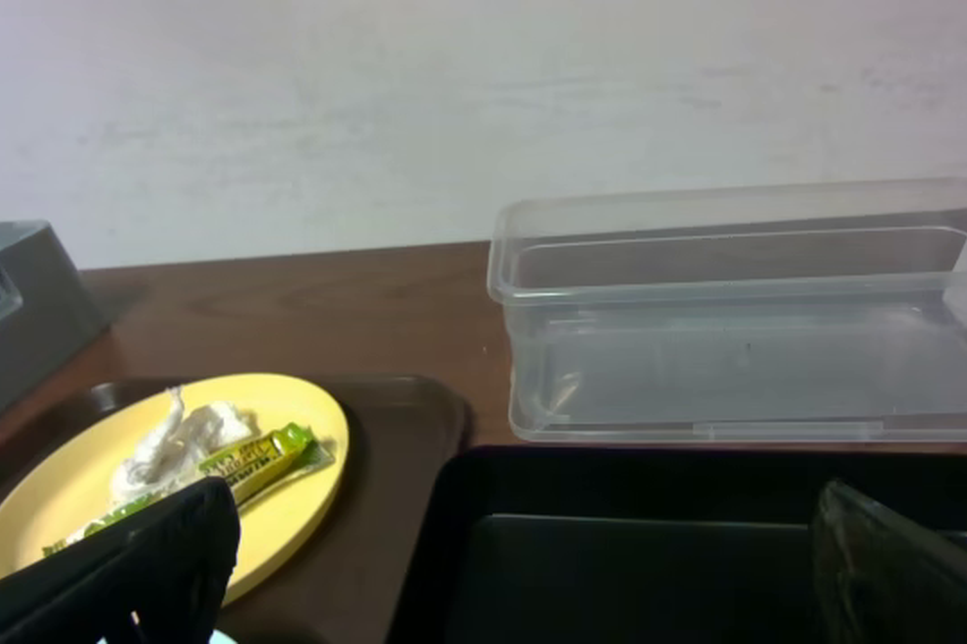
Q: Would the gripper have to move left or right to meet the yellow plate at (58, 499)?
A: Left.
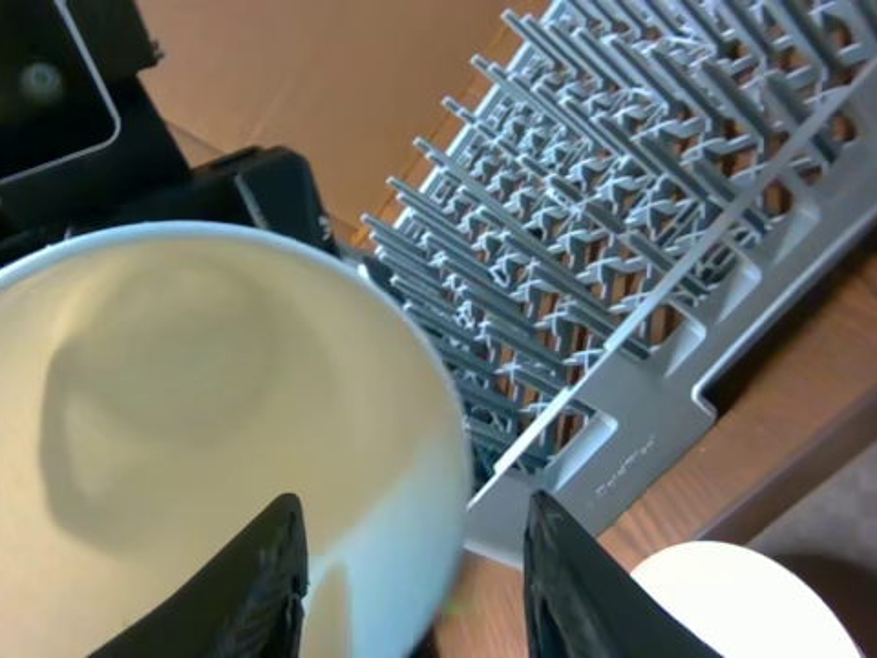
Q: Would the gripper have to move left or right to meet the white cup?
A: Left.
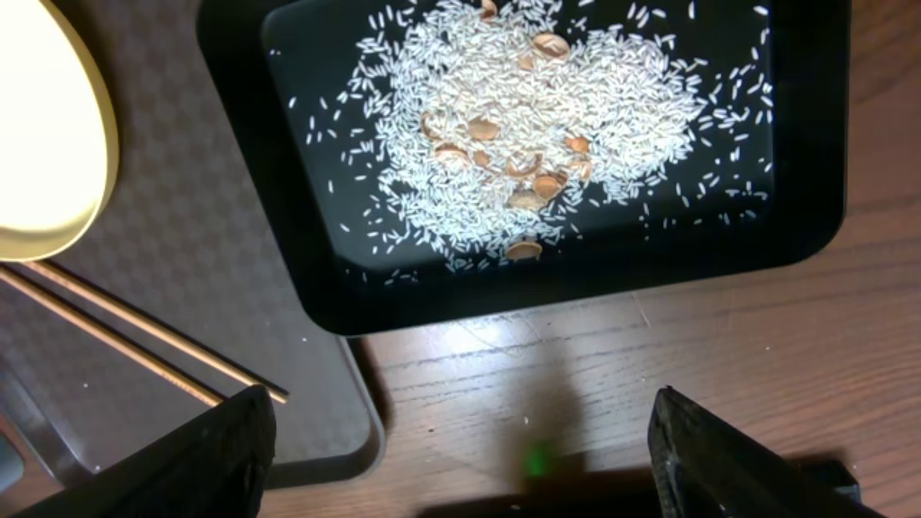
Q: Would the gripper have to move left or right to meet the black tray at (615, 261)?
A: Right.
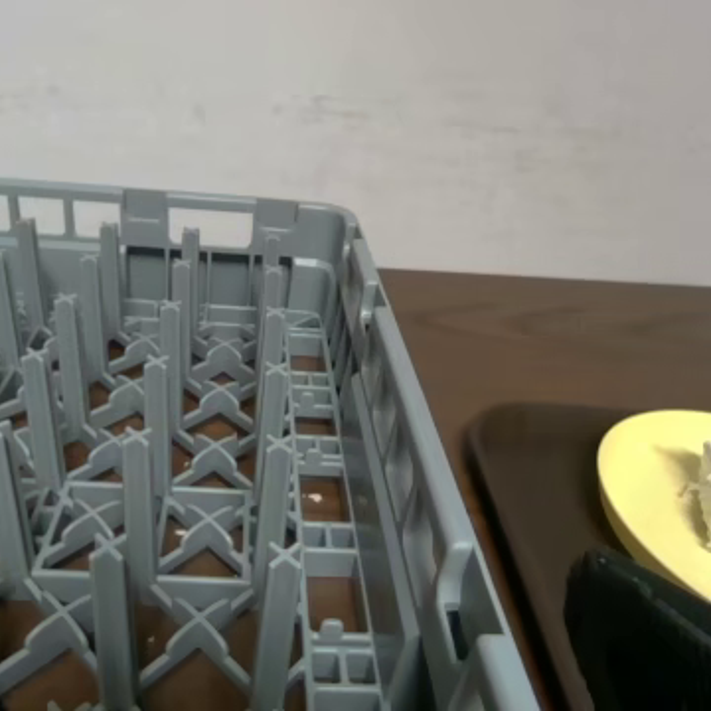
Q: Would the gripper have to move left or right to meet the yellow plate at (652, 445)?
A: Right.
